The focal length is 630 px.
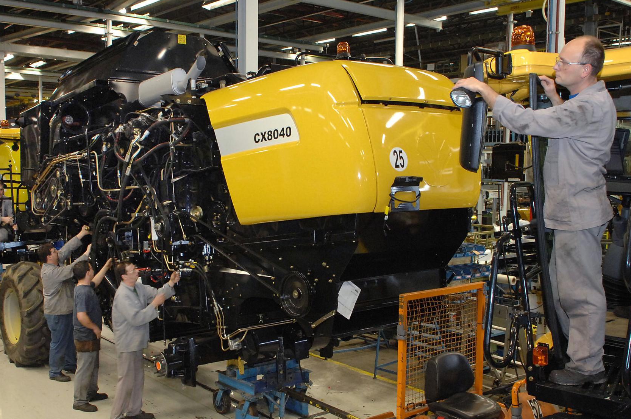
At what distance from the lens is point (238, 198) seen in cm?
405

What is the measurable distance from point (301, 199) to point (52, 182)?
363 cm

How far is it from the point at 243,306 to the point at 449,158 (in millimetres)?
1767

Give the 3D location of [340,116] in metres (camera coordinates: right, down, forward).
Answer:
(0.13, -0.50, 3.42)

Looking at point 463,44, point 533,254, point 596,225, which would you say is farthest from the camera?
point 463,44

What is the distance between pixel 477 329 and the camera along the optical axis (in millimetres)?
4294

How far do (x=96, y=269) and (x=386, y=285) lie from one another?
3.14 m

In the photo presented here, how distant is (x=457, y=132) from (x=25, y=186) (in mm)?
5188

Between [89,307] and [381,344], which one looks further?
[381,344]

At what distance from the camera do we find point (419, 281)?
4.25 metres

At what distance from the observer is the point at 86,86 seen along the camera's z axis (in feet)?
18.8

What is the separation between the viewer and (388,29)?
16.3 metres

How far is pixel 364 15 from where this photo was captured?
15221mm

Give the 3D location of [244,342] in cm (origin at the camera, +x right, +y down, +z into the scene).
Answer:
(-52, 97, 451)

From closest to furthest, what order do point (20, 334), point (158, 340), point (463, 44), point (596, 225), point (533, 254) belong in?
point (596, 225) < point (533, 254) < point (158, 340) < point (20, 334) < point (463, 44)

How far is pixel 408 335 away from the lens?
3.72m

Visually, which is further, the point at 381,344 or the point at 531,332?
the point at 381,344

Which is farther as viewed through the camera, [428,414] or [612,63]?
[428,414]

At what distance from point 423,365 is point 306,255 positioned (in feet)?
7.71

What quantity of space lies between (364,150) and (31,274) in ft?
14.8

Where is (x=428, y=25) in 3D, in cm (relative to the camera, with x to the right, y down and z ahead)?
(221, -362, 1262)

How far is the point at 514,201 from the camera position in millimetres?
2979

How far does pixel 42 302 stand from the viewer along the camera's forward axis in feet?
20.7
